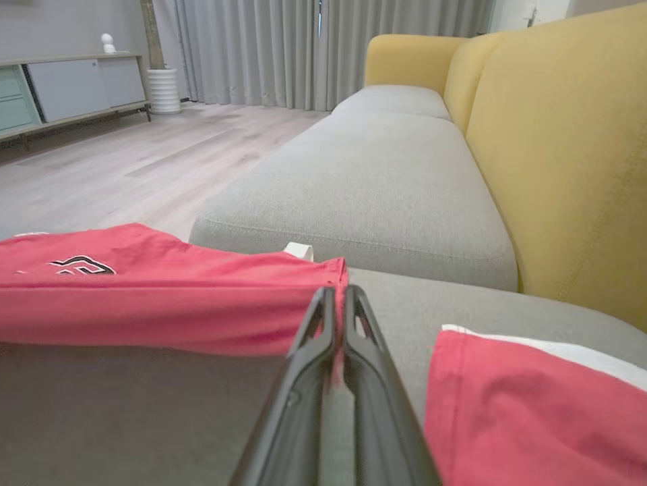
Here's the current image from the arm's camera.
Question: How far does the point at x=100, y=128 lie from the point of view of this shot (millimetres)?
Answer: 2662 millimetres

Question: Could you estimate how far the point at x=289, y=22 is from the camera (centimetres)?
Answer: 326.2 centimetres

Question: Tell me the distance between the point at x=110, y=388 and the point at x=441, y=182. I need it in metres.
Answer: 0.620 metres

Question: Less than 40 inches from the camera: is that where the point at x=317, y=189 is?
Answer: Yes

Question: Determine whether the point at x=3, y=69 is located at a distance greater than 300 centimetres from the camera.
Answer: No

